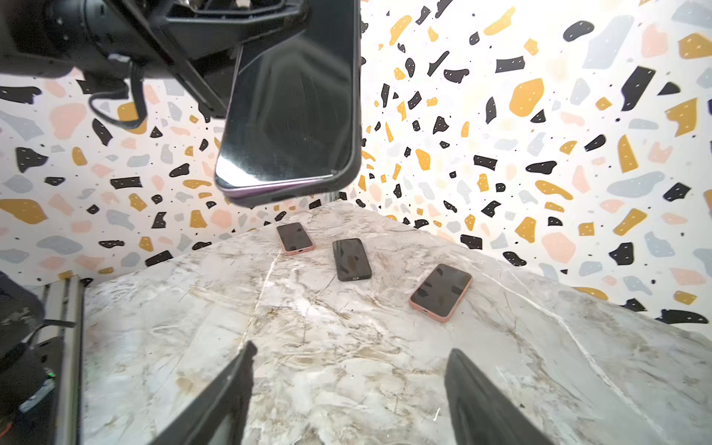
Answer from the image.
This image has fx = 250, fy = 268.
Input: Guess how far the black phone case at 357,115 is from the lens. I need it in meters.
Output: 0.12 meters
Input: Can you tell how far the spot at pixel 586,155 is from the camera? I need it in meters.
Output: 0.46 meters
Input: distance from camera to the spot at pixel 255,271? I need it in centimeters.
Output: 56 centimeters
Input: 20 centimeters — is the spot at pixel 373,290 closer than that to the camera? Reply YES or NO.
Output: NO
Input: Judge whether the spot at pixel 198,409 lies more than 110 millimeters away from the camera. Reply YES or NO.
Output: NO
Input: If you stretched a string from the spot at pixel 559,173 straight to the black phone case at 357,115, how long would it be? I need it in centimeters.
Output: 56 centimeters
